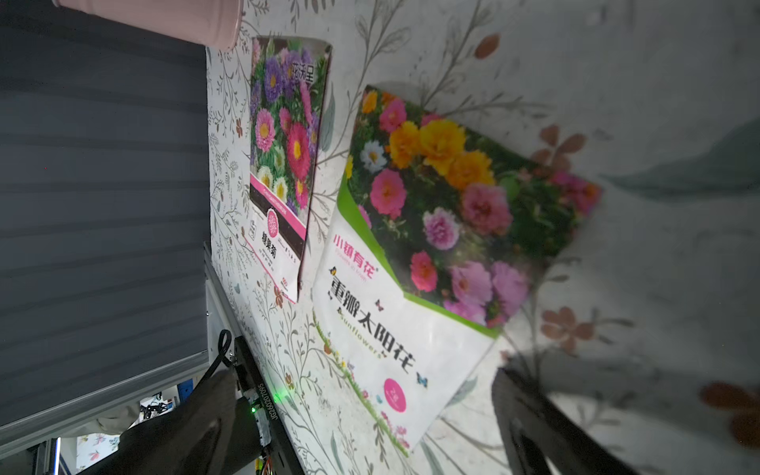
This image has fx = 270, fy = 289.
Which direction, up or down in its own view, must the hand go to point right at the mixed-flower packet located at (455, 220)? up
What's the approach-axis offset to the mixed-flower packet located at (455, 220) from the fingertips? 1.1 in
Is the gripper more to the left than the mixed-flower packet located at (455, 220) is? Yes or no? yes
